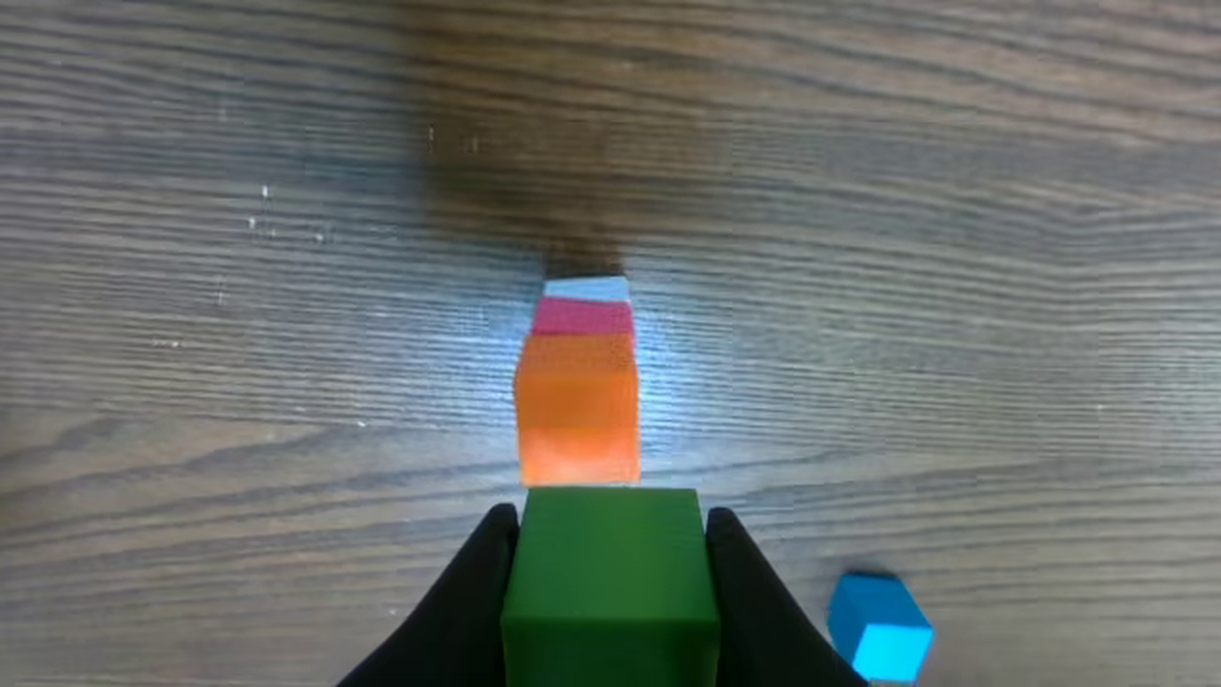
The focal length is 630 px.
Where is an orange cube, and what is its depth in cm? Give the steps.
Pixel: (579, 382)
Opposite edges: (518, 411), (638, 407)
Size in the image = sqrt((638 - 518)**2 + (411 - 407)**2) = 120 px
True size ~ 2.5 cm
Depth = focal length * true size / size in the image = 630 * 2.5 / 120 = 13.1 cm
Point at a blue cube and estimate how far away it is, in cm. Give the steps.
Pixel: (880, 626)
Opposite edges: (828, 626), (931, 626)
Size in the image = 931 - 828 = 103 px
True size ~ 3.8 cm
Depth = focal length * true size / size in the image = 630 * 3.8 / 103 = 23.2 cm
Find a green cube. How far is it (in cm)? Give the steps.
Pixel: (607, 619)
Opposite edges: (508, 587), (712, 587)
Size in the image = 712 - 508 = 204 px
True size ~ 2.6 cm
Depth = focal length * true size / size in the image = 630 * 2.6 / 204 = 8.0 cm
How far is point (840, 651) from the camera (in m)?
0.240
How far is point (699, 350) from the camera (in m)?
0.210
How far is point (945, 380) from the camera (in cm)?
21.7
